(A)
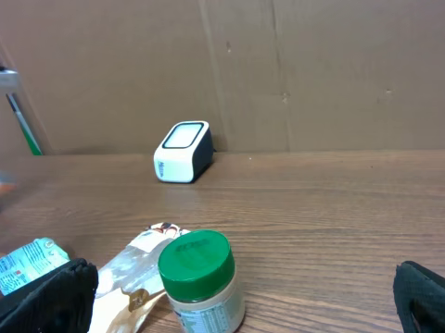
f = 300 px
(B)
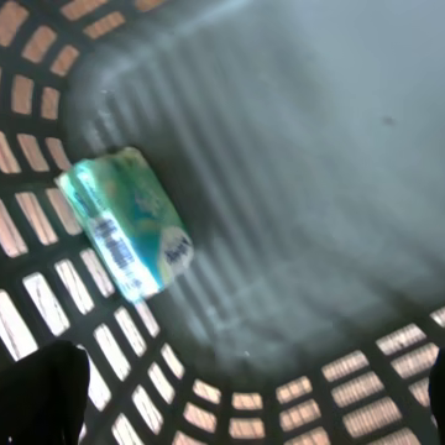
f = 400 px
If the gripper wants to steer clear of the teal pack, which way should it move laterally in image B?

right

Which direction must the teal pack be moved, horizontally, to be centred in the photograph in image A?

right

